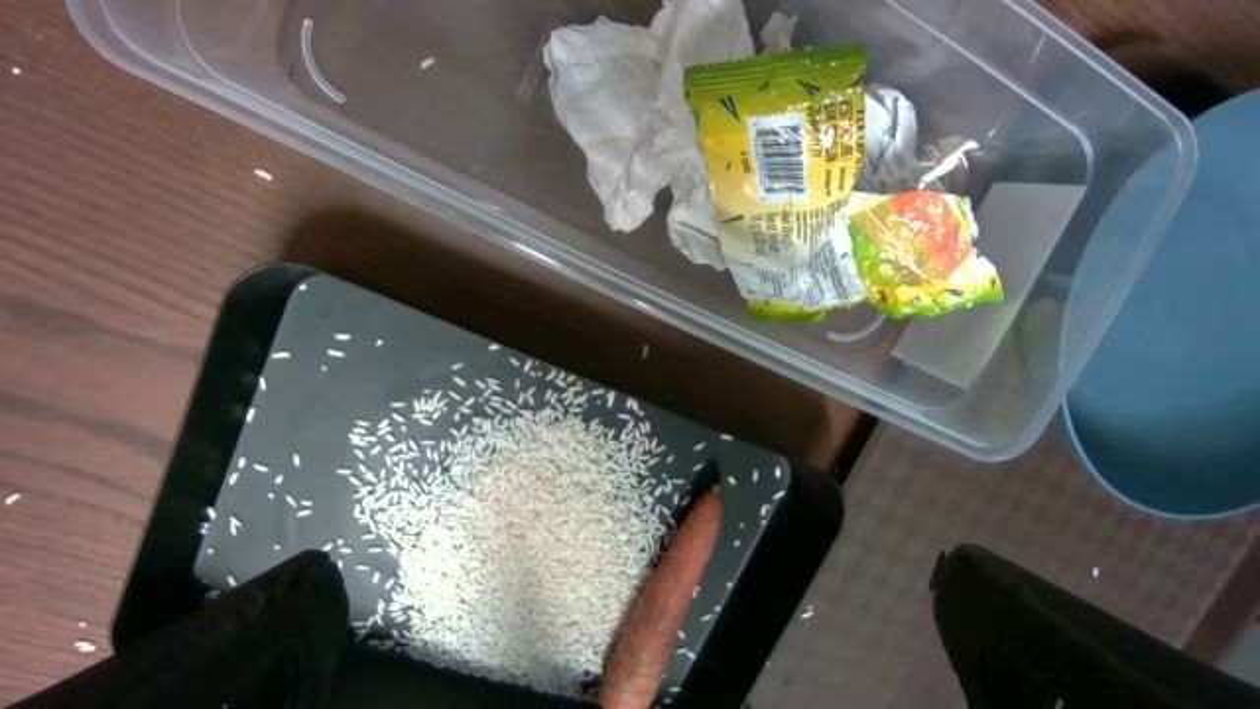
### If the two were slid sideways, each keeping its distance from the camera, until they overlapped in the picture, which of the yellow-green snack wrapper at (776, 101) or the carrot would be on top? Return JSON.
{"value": "the yellow-green snack wrapper"}

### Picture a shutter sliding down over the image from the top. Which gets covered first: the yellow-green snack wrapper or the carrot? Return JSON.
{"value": "the yellow-green snack wrapper"}

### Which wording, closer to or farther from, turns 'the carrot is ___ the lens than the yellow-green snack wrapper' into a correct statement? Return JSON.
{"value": "farther from"}

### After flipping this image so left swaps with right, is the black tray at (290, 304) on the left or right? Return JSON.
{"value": "right"}

